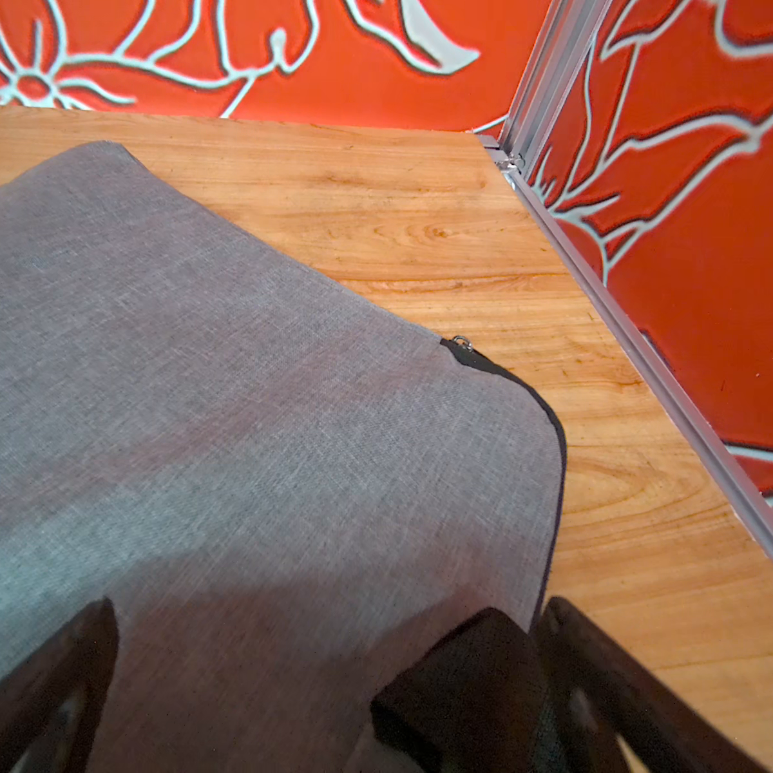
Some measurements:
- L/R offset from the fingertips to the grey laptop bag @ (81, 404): Left: 0.084 meters
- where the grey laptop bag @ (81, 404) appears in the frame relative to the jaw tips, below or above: Above
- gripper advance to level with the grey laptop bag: 0.062 meters
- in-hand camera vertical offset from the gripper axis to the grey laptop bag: Up: 0.018 meters
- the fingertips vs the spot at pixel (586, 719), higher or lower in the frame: Higher
